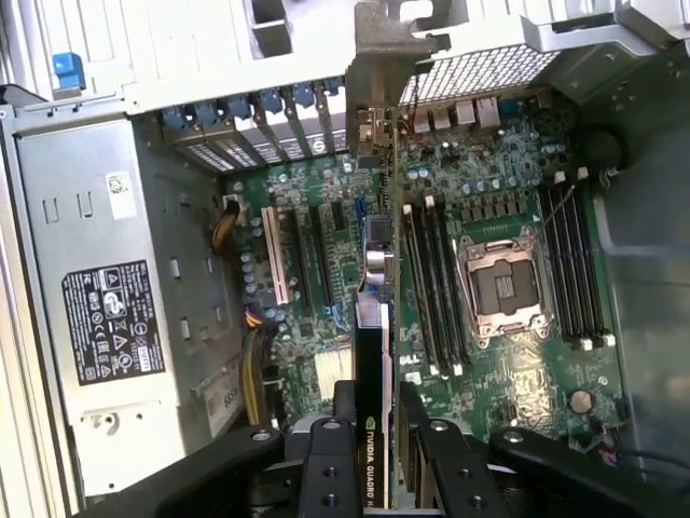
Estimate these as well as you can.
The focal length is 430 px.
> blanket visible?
No.
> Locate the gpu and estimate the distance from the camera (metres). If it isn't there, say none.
x=374, y=345, 0.146 m
